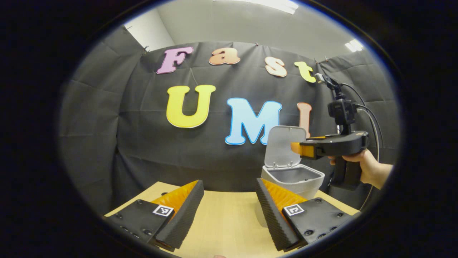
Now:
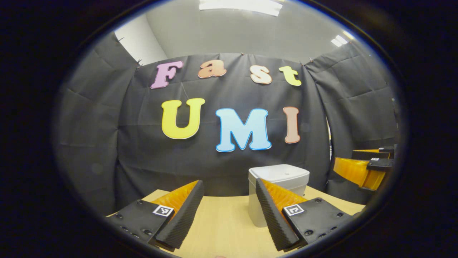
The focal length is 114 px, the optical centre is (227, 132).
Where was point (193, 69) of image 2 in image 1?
[204, 55]
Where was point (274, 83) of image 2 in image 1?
[289, 77]
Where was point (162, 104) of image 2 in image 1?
[168, 90]
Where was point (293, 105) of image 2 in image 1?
[307, 102]
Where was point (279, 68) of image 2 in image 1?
[295, 62]
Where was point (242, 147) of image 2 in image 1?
[253, 140]
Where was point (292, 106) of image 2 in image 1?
[306, 103]
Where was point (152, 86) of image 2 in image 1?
[158, 71]
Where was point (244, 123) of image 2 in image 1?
[256, 115]
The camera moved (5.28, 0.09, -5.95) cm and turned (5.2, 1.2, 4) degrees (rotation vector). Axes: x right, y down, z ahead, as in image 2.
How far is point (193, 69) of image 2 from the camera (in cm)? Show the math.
In image 1: (204, 55)
Lens distortion: too large to triangulate
Depth by eye ≈ 89.6 cm
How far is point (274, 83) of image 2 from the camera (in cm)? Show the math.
In image 1: (289, 77)
Lens distortion: too large to triangulate
Depth by eye ≈ 89.3 cm
